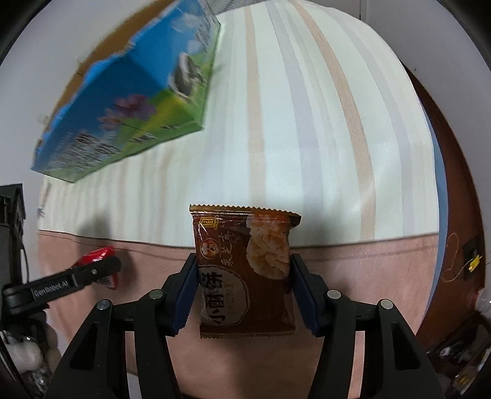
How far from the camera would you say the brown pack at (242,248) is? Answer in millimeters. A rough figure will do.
100 mm

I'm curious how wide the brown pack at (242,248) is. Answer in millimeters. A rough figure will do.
50 mm

